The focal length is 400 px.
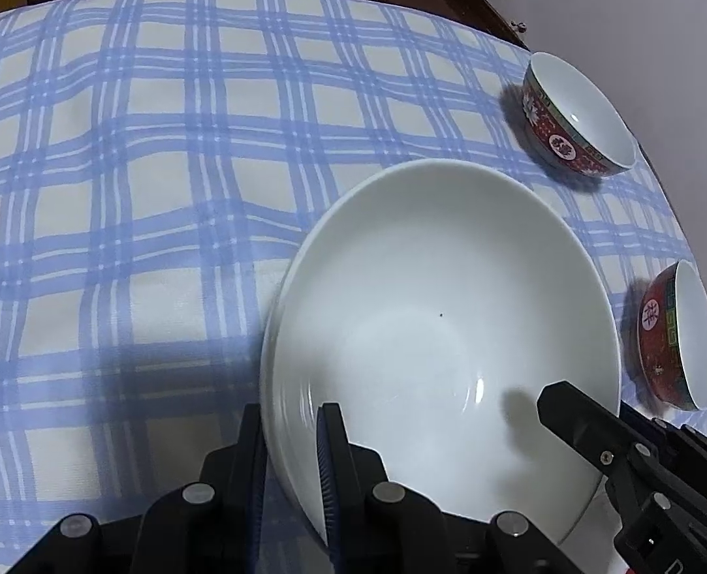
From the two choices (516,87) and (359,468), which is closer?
(359,468)

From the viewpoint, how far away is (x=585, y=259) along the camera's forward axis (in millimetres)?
136

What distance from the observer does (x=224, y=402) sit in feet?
0.453

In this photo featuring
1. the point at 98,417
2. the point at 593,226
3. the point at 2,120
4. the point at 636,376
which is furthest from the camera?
the point at 593,226

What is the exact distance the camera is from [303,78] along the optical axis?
0.698 ft

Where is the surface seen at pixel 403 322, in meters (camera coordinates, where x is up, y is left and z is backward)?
(-0.014, -0.020, -0.161)

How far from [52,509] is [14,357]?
0.062m

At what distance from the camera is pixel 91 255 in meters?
0.140

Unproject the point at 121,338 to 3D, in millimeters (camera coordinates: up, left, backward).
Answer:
(-19, 86, -132)

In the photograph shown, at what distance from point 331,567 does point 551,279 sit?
0.475ft

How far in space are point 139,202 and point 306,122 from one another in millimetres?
96

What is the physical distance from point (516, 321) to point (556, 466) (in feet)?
0.205

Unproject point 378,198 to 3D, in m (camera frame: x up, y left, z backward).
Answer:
(0.028, -0.008, -0.127)

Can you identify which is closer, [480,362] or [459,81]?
[480,362]

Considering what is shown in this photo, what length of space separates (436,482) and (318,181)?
14.5 cm

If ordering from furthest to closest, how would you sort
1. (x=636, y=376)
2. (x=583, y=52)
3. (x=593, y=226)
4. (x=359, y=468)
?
(x=583, y=52)
(x=593, y=226)
(x=636, y=376)
(x=359, y=468)

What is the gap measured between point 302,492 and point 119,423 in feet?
0.247

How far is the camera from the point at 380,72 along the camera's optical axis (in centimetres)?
24.3

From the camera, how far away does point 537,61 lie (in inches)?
10.05

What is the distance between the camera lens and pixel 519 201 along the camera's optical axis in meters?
0.138

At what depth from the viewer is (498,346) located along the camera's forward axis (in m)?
0.166

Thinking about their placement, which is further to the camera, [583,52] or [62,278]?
[583,52]

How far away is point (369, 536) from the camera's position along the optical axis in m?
0.066
